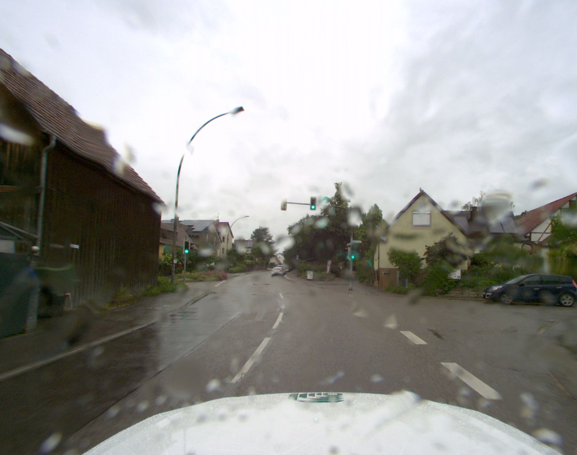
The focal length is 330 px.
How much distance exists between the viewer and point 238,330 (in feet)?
26.7

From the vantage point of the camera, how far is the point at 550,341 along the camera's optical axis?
6.27 metres

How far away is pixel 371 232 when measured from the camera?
190 feet

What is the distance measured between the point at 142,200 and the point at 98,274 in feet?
16.0

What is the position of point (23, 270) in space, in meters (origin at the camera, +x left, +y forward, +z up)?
(5.43, 7.24, -0.91)

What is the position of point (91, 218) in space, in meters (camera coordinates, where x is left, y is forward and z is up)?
(6.86, 12.36, 0.25)

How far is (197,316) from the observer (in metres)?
10.5

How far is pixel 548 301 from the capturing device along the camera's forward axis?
15.5 m

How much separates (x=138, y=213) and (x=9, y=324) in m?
9.81

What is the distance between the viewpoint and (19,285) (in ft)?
23.5

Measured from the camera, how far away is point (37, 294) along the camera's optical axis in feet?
24.9

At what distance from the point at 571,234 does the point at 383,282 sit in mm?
13200

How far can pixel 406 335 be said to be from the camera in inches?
287

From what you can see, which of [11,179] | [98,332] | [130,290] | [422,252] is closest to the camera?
[98,332]

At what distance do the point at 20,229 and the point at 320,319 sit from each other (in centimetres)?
837

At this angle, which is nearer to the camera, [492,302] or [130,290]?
[130,290]

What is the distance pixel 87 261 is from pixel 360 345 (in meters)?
10.2

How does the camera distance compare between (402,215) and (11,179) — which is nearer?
(11,179)

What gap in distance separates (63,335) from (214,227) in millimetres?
66287

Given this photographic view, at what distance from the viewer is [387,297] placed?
61.1ft

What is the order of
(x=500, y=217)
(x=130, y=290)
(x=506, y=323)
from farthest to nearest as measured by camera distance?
(x=500, y=217), (x=130, y=290), (x=506, y=323)

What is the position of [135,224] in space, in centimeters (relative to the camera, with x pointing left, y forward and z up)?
(685, 1581, 5)

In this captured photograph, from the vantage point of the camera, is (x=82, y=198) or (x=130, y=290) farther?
(x=130, y=290)
